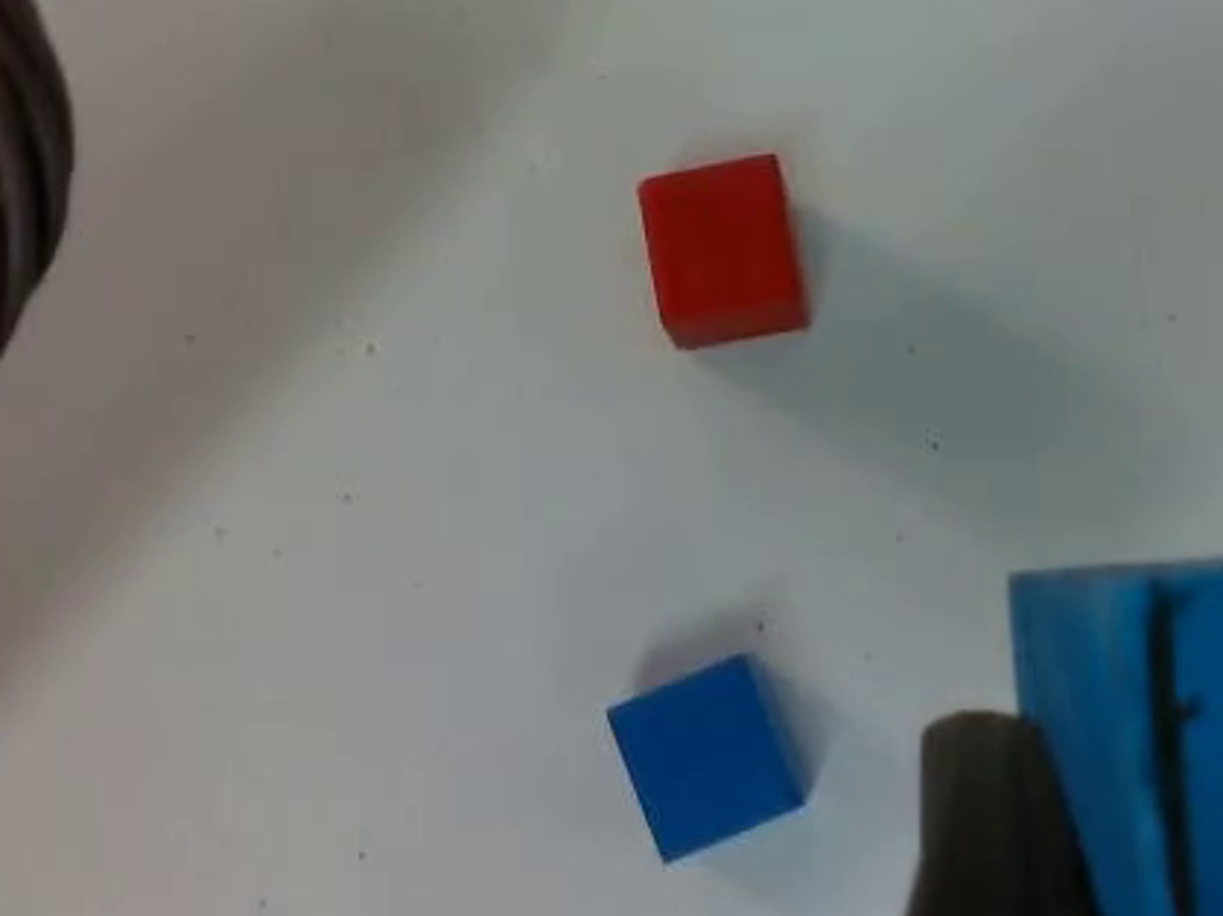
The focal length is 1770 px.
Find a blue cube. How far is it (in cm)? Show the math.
Location: (704, 754)
Opposite edges: (679, 680), (742, 834)
Apparent span = √((742 - 679)² + (834 - 680)²) = 166 px
True span ≈ 3.0 cm
Depth = focal length · true span / apparent span = 1770 · 3.0 / 166 = 32.0 cm
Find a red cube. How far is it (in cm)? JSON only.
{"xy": [719, 243], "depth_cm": 34.8}
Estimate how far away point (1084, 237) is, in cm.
37.4
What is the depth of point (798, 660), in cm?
35.8
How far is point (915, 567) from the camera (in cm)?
36.1
